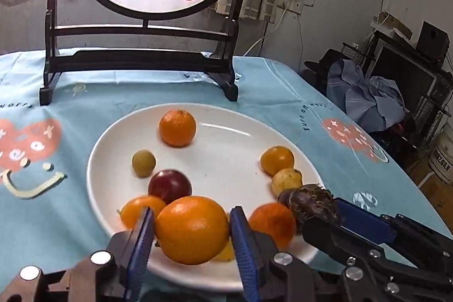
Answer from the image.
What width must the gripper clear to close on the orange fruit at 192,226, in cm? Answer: 4
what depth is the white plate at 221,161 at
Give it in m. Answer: 0.30
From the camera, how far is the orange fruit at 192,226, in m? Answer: 0.11
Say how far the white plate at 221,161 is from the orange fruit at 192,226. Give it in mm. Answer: 195
